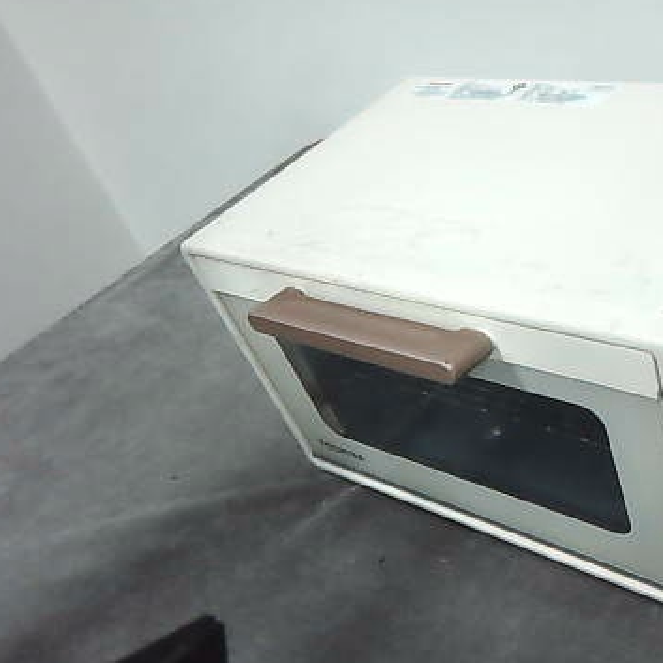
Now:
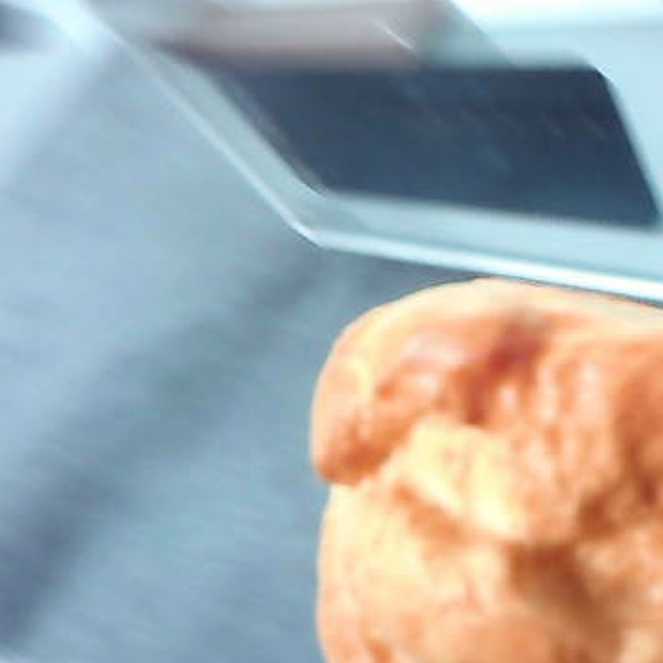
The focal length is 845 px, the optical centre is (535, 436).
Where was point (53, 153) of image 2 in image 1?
[91, 334]
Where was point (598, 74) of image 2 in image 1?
[594, 416]
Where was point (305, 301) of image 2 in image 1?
[296, 518]
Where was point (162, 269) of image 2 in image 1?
[169, 462]
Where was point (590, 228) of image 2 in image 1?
[566, 516]
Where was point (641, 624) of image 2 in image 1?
moved
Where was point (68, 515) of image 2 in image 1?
out of view
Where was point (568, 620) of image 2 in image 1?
out of view
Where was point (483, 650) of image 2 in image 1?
out of view
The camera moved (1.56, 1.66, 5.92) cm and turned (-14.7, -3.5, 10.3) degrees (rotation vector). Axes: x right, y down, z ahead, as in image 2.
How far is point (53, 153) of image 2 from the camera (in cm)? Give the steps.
In image 1: (91, 334)
Lens distortion: small
Corrected for the turn = (91, 334) rotated by (14.7, 3.5, -10.3) degrees = (103, 191)
Shift in x = 103 - 53 = 50 px
Pixels from centre = 103 - 535 = -432 px
Depth = (focal length * move right - pixels from centre * move ahead) / shift = (845 * 1.56 - (-432) * 5.92) / 50 = (1318.2 - (-2557.44)) / 50 = 3875.64 / 50 = 77.5 cm
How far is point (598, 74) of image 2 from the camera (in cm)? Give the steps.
In image 1: (594, 416)
Lens distortion: small
Corrected for the turn = (594, 416) rotated by (14.7, 3.5, -10.3) degrees = (625, 177)
Shift in y = 177 - 74 = 103 px
Pixels from centre = 177 - 436 = -259 px
Depth = (focal length * move down - pixels from centre * move ahead) / shift = (845 * 1.66 - (-259) * 5.92) / 103 = (1402.7 - (-1533.28)) / 103 = 2935.98 / 103 = 28.5 cm
